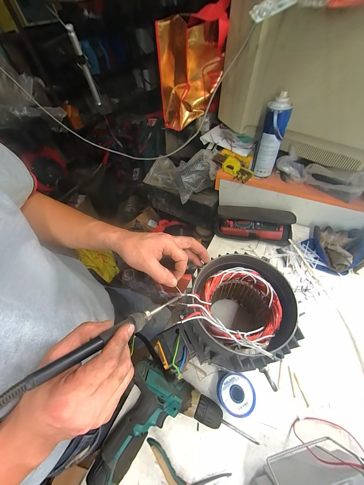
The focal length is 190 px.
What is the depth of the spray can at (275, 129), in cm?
55.4
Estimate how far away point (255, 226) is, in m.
0.573
